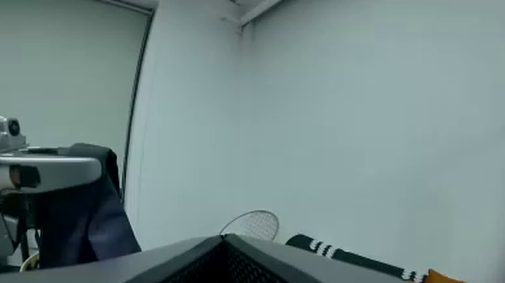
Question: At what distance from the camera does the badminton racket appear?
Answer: About 1.687 metres

